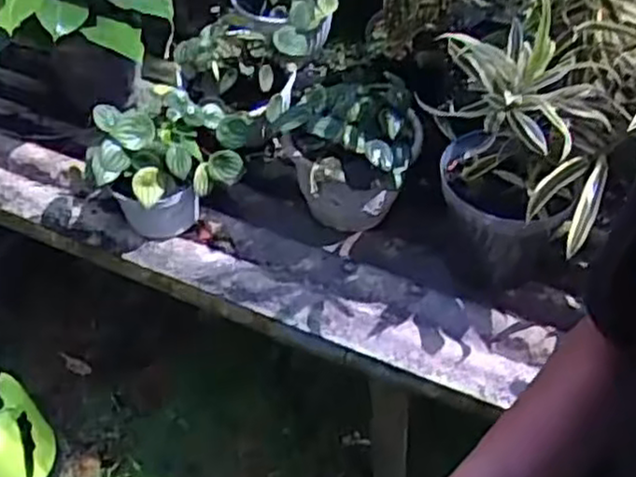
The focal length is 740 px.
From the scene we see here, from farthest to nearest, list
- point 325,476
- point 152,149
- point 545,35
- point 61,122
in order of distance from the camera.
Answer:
point 325,476
point 61,122
point 152,149
point 545,35

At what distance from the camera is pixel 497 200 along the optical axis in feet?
3.134

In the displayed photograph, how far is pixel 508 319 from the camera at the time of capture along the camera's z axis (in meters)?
1.019

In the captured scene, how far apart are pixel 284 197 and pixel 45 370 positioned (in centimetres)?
75.1

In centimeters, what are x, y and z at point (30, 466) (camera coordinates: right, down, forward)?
(-52.0, 41.2, 134.1)

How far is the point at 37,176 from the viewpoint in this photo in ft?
3.956

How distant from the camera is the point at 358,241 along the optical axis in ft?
3.665

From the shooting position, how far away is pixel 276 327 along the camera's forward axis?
3.543 ft

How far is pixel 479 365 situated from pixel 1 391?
81.5 cm

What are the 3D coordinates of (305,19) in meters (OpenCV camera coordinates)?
(-0.019, -0.341, 1.155)

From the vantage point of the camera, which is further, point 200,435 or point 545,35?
point 200,435

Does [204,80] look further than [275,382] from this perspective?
No

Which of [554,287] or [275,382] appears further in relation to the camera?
[275,382]

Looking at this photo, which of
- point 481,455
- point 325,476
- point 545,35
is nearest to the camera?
point 481,455

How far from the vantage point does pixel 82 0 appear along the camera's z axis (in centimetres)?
121.8

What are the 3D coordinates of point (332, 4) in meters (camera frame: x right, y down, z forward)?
(0.024, -0.382, 1.214)

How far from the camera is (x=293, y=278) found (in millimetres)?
1080

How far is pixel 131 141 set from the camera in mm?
995

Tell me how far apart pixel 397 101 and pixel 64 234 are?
0.554 meters

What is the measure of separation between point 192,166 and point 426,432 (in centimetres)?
71.2

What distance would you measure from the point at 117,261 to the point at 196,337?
1.724 ft

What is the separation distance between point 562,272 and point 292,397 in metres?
0.708

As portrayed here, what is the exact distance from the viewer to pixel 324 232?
1.129 m
